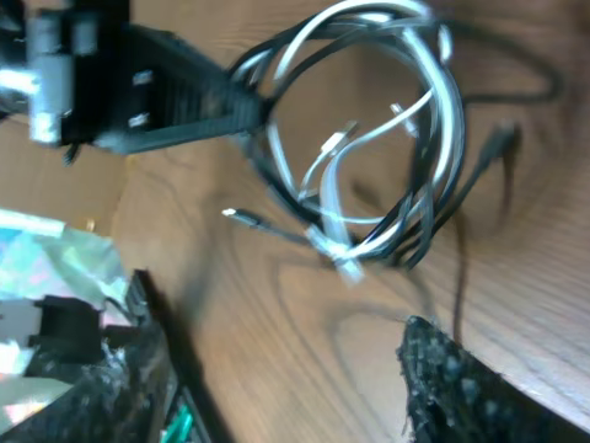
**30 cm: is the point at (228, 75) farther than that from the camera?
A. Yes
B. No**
B

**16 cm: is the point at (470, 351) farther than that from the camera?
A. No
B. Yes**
B

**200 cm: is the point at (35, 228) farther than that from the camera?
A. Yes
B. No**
B

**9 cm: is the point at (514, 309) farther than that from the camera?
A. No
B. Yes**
B

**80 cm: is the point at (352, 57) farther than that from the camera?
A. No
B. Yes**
A

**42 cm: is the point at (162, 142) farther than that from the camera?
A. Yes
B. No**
B

